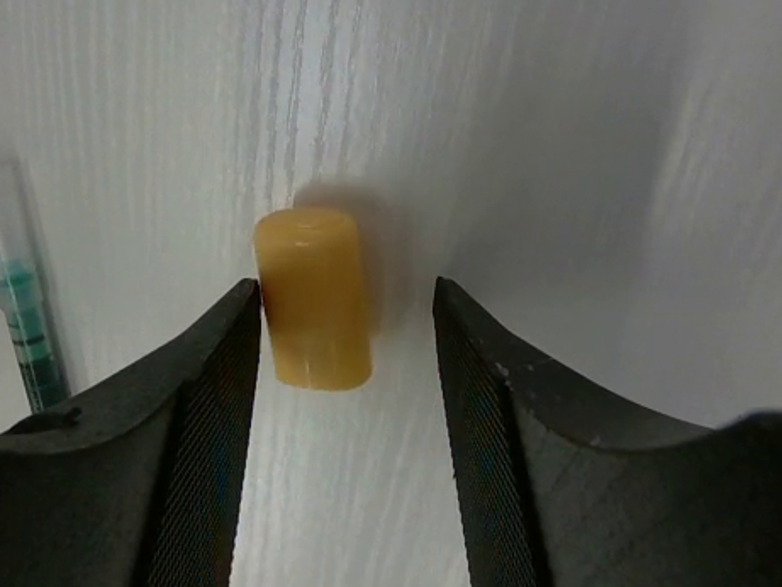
L/R offset to the bright orange pen cap from the tips? Tell me briefly. Approximately 6 mm to the left.
